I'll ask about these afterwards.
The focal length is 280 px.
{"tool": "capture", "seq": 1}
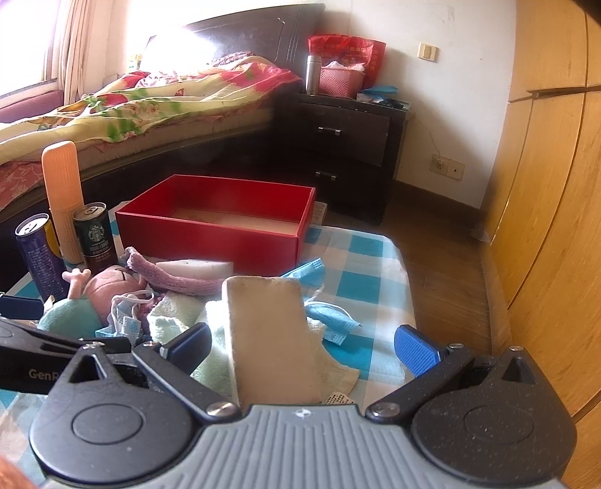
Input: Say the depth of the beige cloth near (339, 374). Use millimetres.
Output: 254
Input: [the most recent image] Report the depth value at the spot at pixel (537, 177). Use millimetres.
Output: 542
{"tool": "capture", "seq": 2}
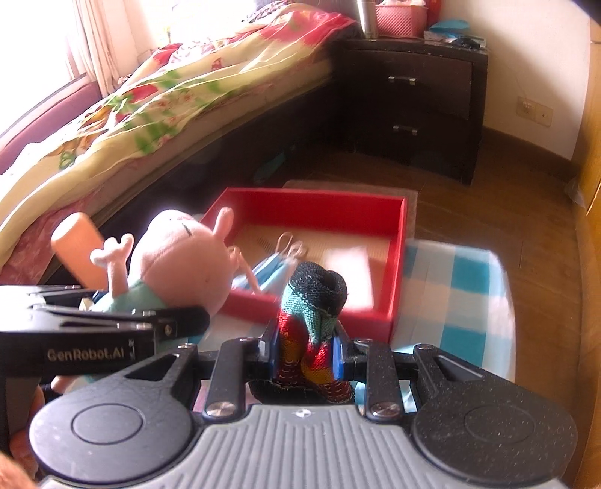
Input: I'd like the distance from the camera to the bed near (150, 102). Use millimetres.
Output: 512
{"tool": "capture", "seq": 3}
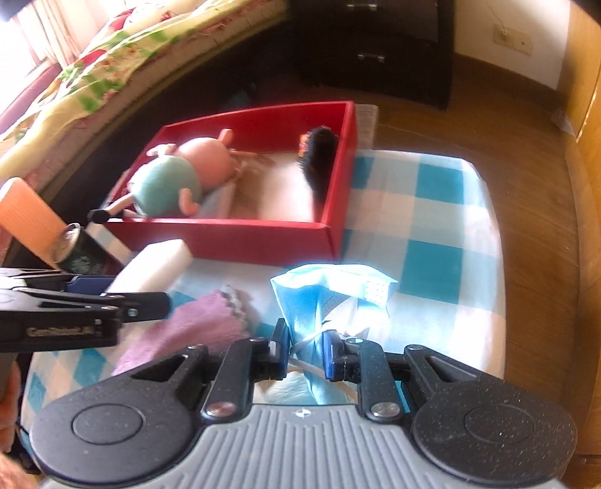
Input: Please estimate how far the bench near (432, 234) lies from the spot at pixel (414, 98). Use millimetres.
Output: 796
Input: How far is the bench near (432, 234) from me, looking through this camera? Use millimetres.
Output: 251
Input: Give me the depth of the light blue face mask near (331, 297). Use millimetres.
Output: 129
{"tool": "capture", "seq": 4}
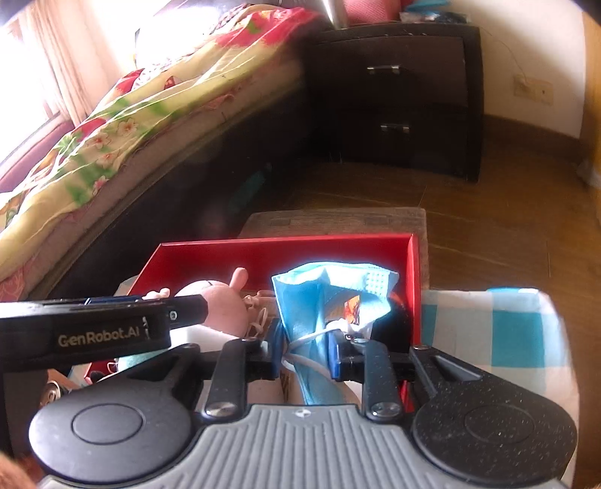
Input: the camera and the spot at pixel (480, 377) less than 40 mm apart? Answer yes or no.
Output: no
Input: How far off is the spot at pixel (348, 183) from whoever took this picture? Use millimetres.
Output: 888
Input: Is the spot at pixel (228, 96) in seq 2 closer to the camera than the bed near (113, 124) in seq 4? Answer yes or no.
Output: no
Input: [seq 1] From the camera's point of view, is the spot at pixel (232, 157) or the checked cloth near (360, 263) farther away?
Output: spot at pixel (232, 157)
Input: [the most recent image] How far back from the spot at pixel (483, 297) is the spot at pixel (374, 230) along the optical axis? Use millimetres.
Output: 124
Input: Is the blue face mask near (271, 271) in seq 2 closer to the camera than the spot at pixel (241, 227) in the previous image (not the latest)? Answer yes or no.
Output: no
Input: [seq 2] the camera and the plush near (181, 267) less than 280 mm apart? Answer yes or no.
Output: yes
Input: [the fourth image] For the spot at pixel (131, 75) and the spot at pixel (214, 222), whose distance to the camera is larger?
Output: spot at pixel (131, 75)
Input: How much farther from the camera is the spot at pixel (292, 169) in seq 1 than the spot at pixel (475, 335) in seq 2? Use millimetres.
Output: 916
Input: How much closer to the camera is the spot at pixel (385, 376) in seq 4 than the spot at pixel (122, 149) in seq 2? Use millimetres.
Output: 374
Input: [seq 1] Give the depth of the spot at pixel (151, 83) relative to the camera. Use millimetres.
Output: 1166
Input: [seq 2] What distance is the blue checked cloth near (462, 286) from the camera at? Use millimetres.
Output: 320
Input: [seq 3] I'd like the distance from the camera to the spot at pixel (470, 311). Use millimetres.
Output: 206
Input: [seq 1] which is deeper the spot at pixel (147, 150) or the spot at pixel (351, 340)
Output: spot at pixel (147, 150)
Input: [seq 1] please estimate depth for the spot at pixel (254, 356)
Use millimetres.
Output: 174
